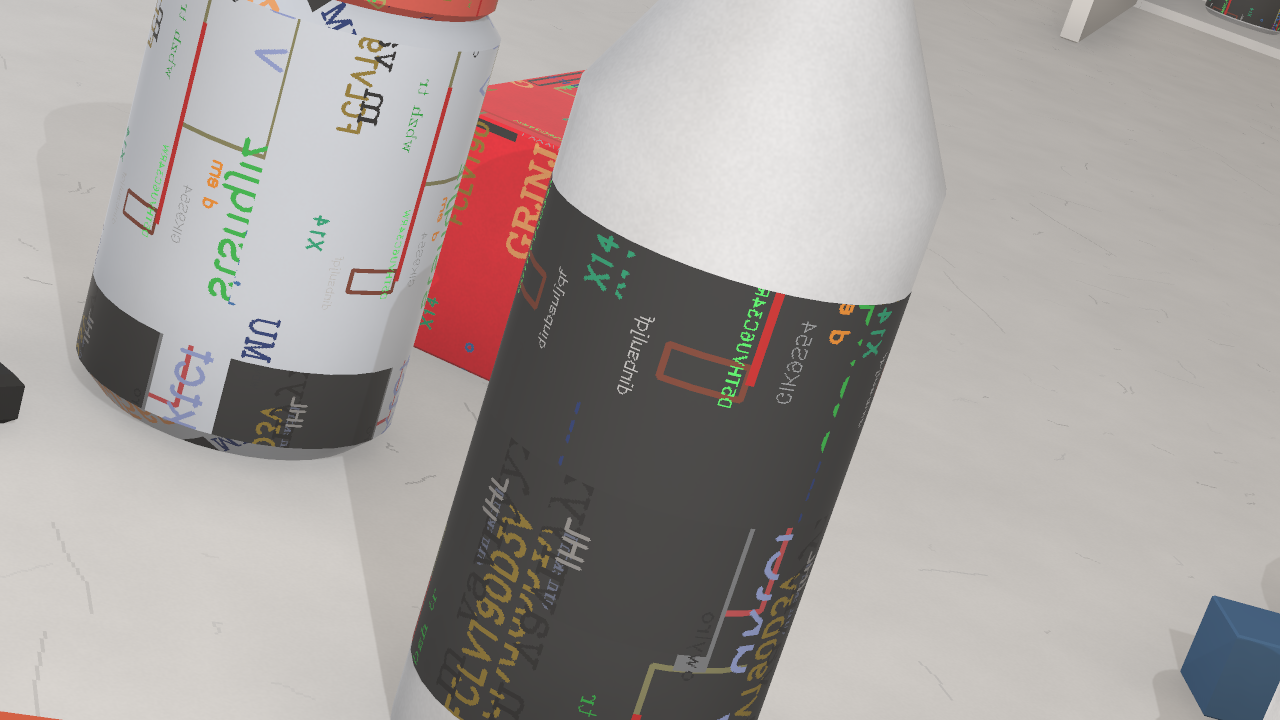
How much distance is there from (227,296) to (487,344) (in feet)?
0.40

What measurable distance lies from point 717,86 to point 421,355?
10.31 inches

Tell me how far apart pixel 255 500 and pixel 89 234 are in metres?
0.16

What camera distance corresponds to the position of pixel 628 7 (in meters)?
1.21

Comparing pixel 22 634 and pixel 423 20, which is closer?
pixel 22 634

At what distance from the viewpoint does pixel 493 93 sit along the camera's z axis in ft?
2.02

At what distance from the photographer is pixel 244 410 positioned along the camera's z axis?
0.50 metres

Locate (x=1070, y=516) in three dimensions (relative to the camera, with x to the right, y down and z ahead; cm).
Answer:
(12.4, 4.5, 64.4)

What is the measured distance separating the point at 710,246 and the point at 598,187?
0.89 inches

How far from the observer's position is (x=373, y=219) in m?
0.49

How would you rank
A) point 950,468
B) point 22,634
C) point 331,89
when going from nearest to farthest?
point 22,634 < point 331,89 < point 950,468

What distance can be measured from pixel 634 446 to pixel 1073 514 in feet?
1.00

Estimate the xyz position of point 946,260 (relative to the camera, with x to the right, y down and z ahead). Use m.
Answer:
(0.122, -0.040, 0.888)

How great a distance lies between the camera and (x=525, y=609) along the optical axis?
1.260ft

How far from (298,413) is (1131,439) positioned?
33.2 centimetres

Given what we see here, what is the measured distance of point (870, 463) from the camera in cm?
63.5

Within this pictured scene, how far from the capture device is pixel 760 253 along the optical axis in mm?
359

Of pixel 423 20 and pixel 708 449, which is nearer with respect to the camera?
pixel 708 449

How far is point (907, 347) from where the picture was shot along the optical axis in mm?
756

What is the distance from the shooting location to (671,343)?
364mm

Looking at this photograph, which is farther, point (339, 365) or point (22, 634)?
point (339, 365)

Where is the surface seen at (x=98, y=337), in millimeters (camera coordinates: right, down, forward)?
(-123, -5, 509)

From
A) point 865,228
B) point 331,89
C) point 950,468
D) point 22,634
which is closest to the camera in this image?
point 865,228
